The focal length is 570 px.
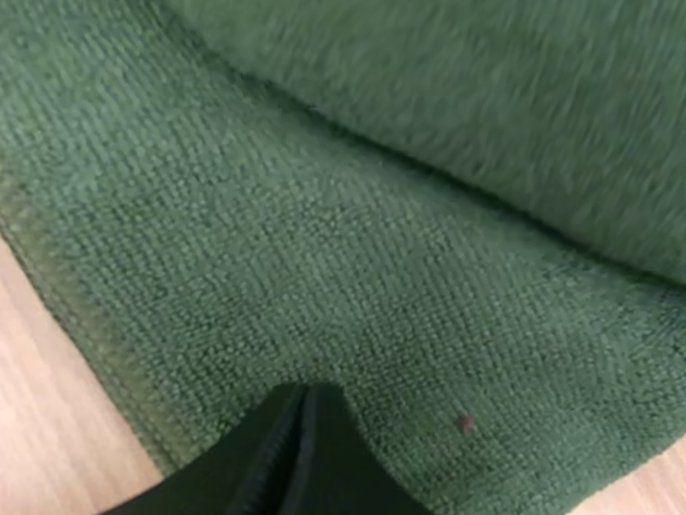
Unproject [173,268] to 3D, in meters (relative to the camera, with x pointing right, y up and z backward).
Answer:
(-0.035, -0.002, -0.118)

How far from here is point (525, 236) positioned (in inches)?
5.24

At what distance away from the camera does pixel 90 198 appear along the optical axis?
0.381 ft

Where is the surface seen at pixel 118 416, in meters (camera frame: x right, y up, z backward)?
(-0.047, -0.033, -0.118)

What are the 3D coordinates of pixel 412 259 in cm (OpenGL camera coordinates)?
(1.6, -0.1, -12.6)

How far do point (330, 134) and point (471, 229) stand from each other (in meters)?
0.039

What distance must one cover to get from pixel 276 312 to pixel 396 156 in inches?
1.79

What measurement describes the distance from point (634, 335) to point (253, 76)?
10.7 cm

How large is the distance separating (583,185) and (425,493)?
0.079m

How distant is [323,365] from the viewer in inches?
4.78

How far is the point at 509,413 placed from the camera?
127mm

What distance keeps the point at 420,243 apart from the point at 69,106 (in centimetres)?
8.0

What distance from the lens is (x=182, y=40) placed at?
126 millimetres

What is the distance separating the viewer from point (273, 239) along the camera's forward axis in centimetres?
12.2

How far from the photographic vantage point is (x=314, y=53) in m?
0.125

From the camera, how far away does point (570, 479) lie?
12.8cm

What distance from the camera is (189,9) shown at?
12.4 centimetres
